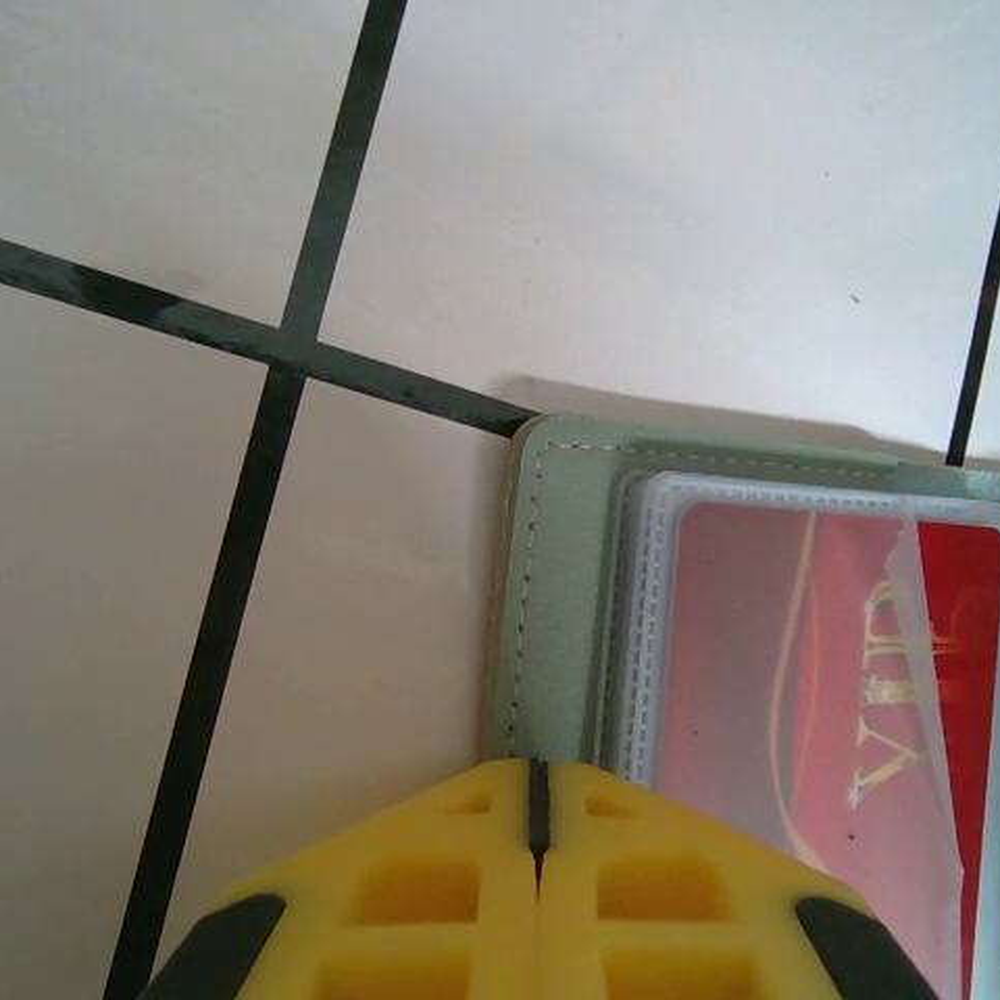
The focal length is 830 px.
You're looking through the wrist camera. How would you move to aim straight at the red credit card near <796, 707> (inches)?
right: 1.3 and up: 0.2
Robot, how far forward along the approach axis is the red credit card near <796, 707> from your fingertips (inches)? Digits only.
0.5
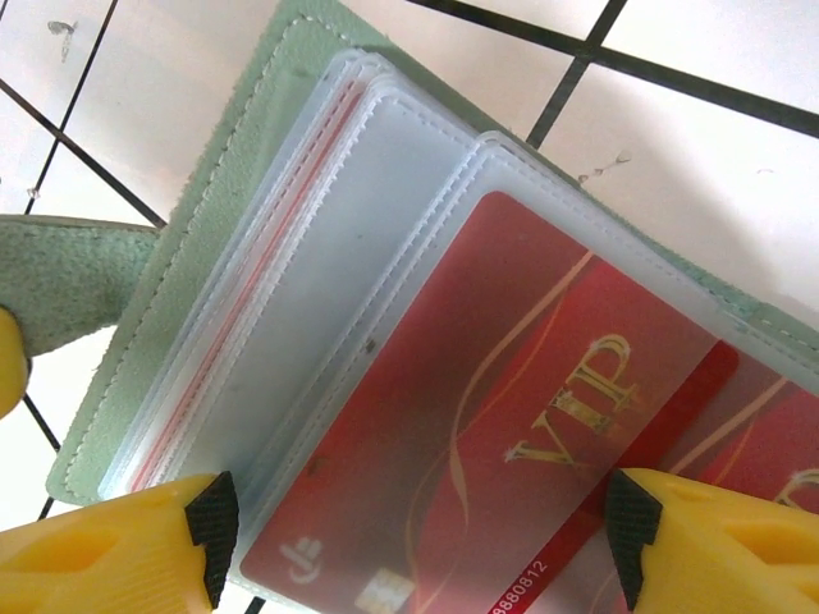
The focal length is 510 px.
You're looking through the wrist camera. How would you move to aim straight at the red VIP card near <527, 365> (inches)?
right: 0.7 and up: 1.1
